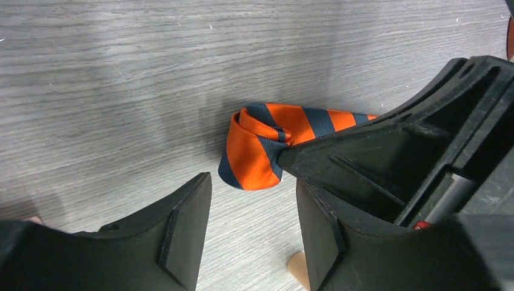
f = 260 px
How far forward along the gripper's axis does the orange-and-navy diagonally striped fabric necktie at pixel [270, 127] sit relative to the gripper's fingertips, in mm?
around 36 millimeters

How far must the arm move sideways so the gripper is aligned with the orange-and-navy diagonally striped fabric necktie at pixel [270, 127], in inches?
right by 0.5 inches

